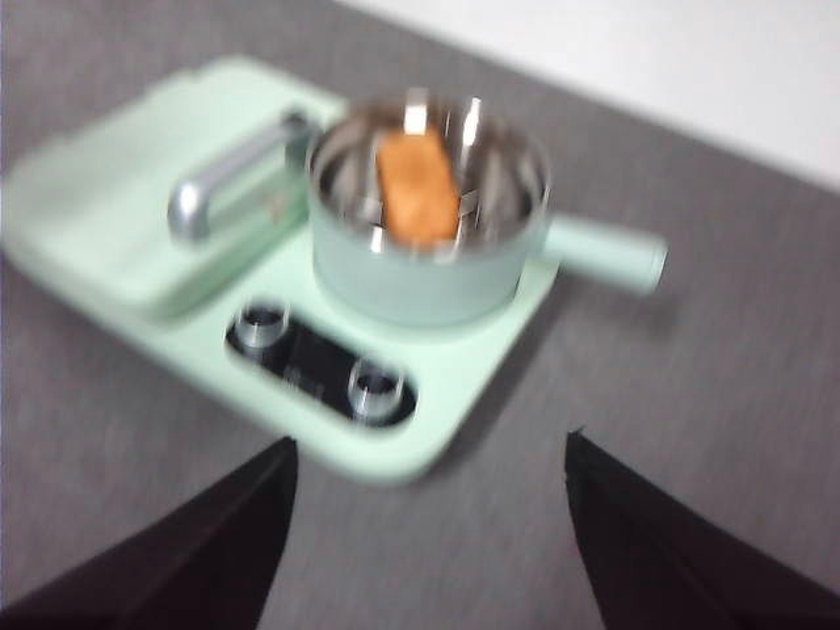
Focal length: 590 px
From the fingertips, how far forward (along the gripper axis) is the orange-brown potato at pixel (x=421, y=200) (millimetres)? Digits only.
263
